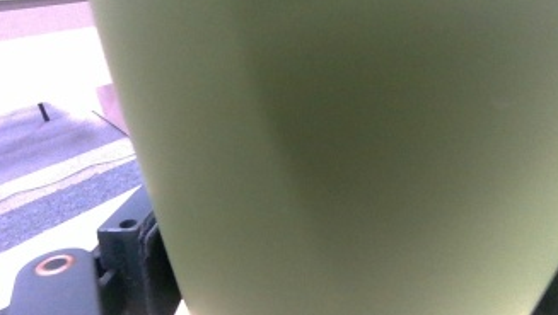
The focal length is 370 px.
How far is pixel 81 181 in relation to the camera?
5.051 ft

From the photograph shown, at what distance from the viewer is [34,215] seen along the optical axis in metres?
1.379

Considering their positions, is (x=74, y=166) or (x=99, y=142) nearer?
(x=74, y=166)

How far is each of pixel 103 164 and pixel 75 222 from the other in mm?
1356

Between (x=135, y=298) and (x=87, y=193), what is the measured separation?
1570 millimetres

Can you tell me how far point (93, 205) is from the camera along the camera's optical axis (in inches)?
55.79

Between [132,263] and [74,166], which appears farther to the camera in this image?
[74,166]

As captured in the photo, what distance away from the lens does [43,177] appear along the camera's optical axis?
5.144 ft

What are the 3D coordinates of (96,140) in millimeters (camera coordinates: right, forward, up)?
(-855, 1810, 82)

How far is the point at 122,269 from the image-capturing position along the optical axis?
7.1cm

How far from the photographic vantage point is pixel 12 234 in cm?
130.1

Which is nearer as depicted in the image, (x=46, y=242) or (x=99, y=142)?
(x=46, y=242)

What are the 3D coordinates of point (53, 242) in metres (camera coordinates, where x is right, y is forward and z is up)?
(-0.218, 0.379, -0.083)

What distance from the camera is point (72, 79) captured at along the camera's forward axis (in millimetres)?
1435

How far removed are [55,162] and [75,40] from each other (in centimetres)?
57.0

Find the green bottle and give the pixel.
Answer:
(372,140)

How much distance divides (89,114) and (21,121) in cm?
32.0

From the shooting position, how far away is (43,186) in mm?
1517
